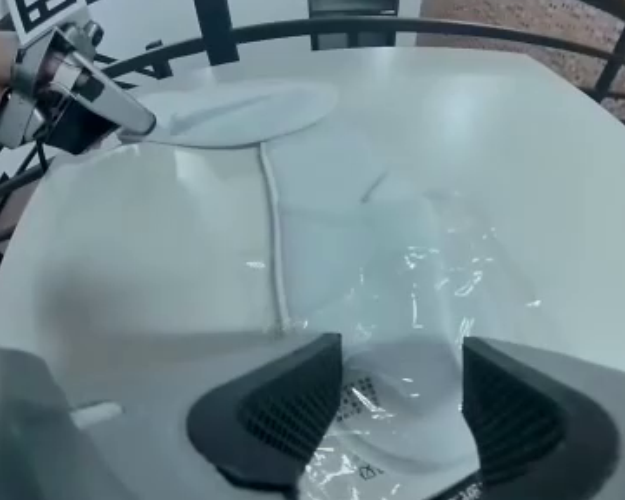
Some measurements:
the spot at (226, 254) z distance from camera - 0.175 metres
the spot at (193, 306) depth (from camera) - 0.159 metres
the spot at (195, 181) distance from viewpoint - 0.217 metres
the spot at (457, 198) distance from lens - 0.170 metres
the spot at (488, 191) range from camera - 0.167 metres
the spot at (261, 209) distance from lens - 0.191 metres
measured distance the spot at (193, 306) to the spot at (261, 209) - 0.076 metres
